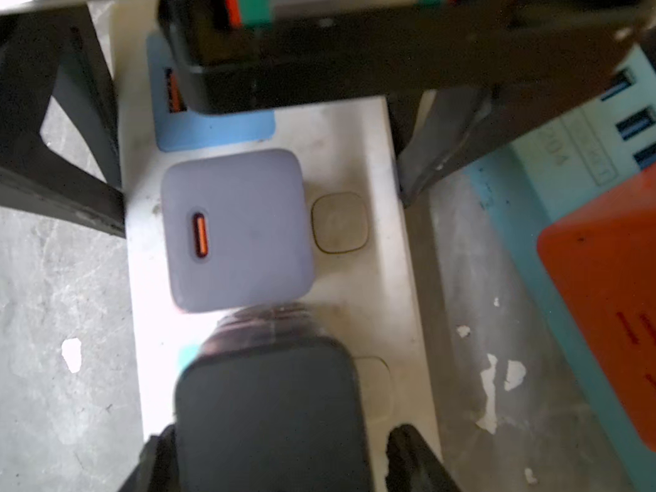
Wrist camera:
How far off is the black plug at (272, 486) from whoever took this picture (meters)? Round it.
0.06 m

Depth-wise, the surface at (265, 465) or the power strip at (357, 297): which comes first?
the surface at (265, 465)

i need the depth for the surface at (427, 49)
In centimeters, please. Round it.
6 cm

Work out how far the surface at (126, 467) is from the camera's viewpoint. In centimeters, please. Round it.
14 cm

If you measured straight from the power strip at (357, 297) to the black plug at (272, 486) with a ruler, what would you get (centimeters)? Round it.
6 cm

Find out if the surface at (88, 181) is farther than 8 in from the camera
nope

